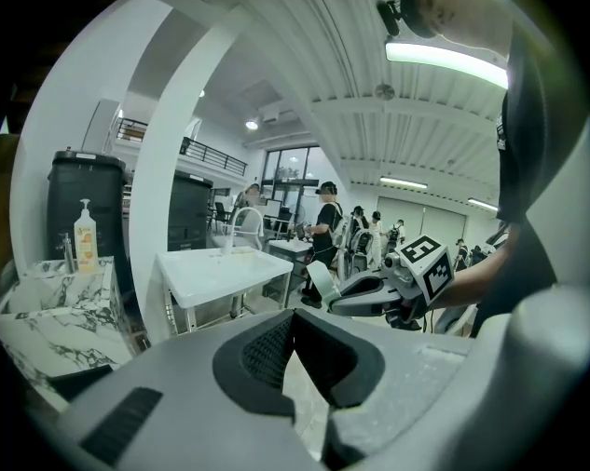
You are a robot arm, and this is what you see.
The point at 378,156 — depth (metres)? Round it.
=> 2.78 metres.
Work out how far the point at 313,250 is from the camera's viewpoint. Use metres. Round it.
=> 1.82 metres.
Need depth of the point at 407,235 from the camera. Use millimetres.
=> 4312 millimetres.
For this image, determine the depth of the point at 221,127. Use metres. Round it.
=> 5.12 metres.
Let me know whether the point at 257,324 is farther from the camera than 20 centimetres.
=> No.
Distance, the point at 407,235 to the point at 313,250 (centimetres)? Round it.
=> 459 centimetres.
